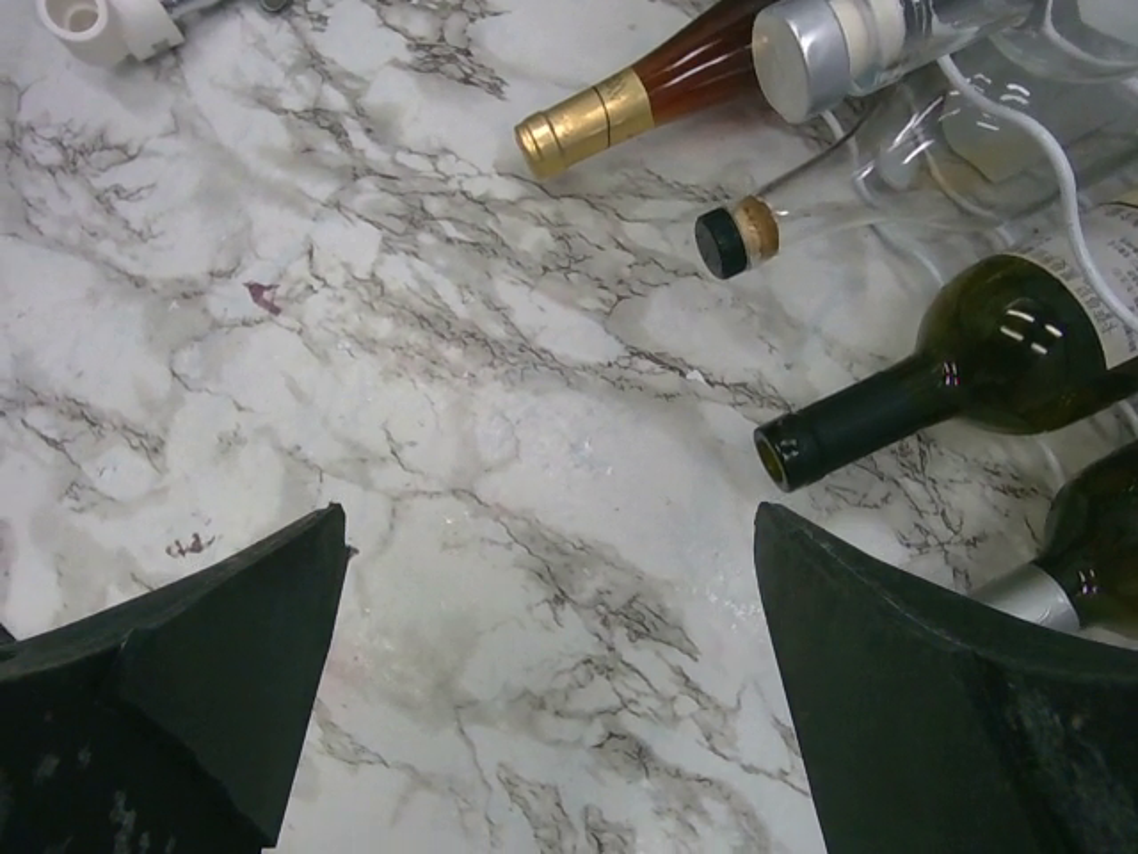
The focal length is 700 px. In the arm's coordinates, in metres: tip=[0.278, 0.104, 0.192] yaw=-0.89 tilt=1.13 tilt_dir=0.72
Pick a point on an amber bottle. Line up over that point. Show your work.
Amber bottle: at (701, 70)
Spot straight below the gripper: (598, 575)
Offset right in the image ≈ 0.056 m
Offset up in the image ≈ 0.223 m
Image right, in the arm's axes = (cos(yaw), sin(yaw)) = (cos(-0.89), sin(-0.89)) = (0.629, -0.777)
Image up, in the arm's axes = (-sin(yaw), cos(yaw)) = (0.777, 0.629)
Move = offset right * image right + offset up * image up = 0.056 * (0.629, -0.777) + 0.223 * (0.777, 0.629) = (0.208, 0.097) m
New position = tip + move = (0.278, 0.104) + (0.208, 0.097) = (0.486, 0.201) m
Length of the move = sqrt(0.208^2 + 0.097^2) = 0.230 m
Lined up to begin with (within 0.02 m)? 0.230 >= 0.02, so no
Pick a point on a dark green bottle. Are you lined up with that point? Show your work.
Dark green bottle: at (1021, 351)
Spot straight below the gripper: (598, 575)
Offset right in the image ≈ 0.164 m
Offset up in the image ≈ 0.073 m
Image right, in the arm's axes = (cos(yaw), sin(yaw)) = (cos(-0.89), sin(-0.89)) = (0.629, -0.777)
Image up, in the arm's axes = (-sin(yaw), cos(yaw)) = (0.777, 0.629)
Move = offset right * image right + offset up * image up = 0.164 * (0.629, -0.777) + 0.073 * (0.777, 0.629) = (0.160, -0.082) m
New position = tip + move = (0.278, 0.104) + (0.160, -0.082) = (0.438, 0.022) m
Length of the move = sqrt(0.160^2 + (-0.082)^2) = 0.180 m
Lined up (within 0.02 m)? 0.180 >= 0.02, so no
